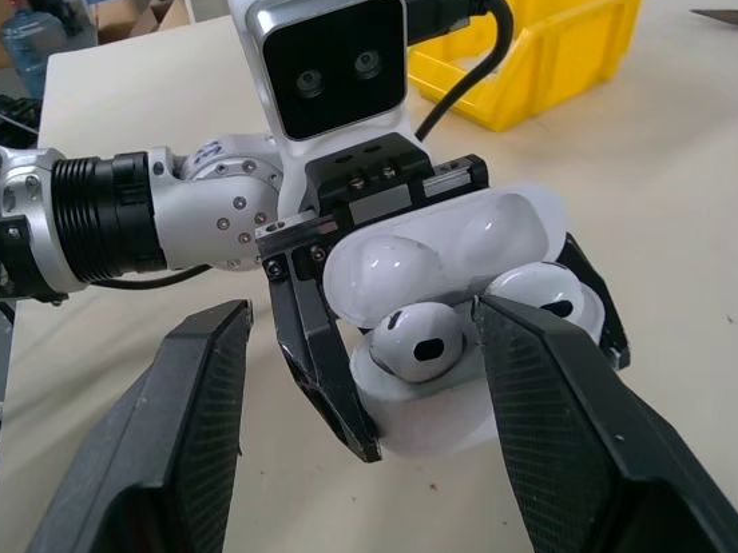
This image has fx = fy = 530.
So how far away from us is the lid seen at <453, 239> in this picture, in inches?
~4.8 inches
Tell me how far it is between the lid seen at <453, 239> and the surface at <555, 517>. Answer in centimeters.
~6.4 centimeters
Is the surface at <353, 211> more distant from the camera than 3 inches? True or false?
true
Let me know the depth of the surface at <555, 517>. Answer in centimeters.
~7.3 centimeters
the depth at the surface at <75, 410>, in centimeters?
~26.3 centimeters
